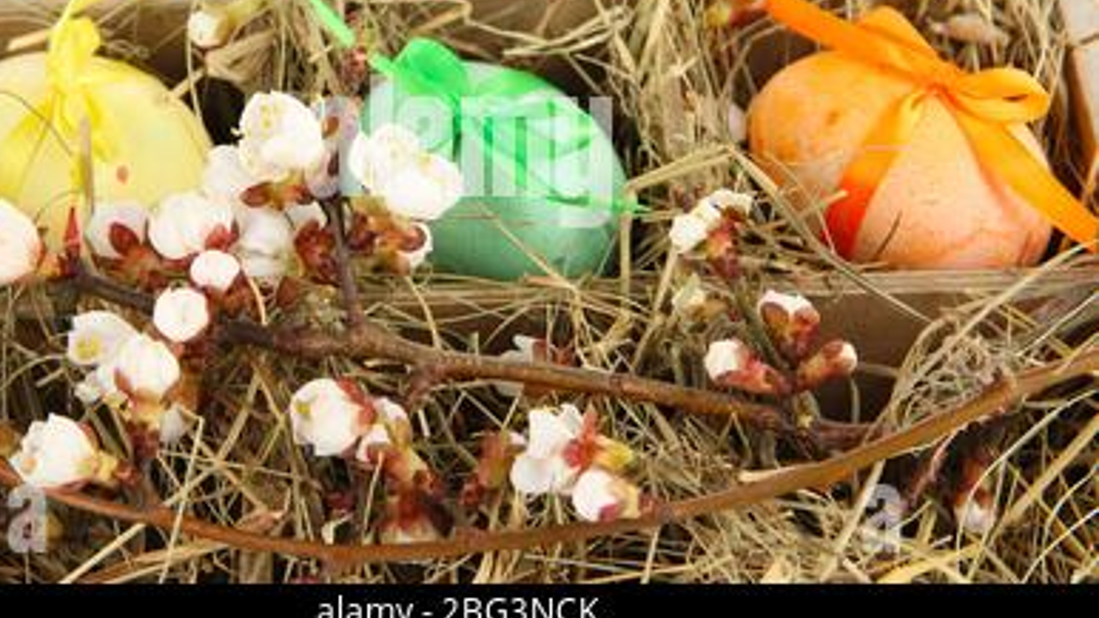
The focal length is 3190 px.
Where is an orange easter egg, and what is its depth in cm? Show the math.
Pixel: (915, 183)
Edges: (764, 89), (1037, 257)
Span in the image = √((1037 − 764)² + (257 − 89)²) = 321 px
Physical span ≈ 6.2 cm
Distance from the camera = focal length × physical span / span in the image = 3190 × 6.2 / 321 = 61.6 cm
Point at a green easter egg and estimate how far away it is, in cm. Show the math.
Pixel: (511, 195)
Edges: (368, 98), (613, 249)
Span in the image = √((613 − 368)² + (249 − 98)²) = 288 px
Physical span ≈ 5.5 cm
Distance from the camera = focal length × physical span / span in the image = 3190 × 5.5 / 288 = 60.9 cm
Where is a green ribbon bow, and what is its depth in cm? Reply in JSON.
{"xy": [485, 109], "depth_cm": 60.5}
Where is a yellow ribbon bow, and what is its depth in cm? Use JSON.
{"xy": [69, 84], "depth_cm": 61.2}
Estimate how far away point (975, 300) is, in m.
0.597
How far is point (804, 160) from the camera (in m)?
0.624
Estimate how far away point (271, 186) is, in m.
0.550
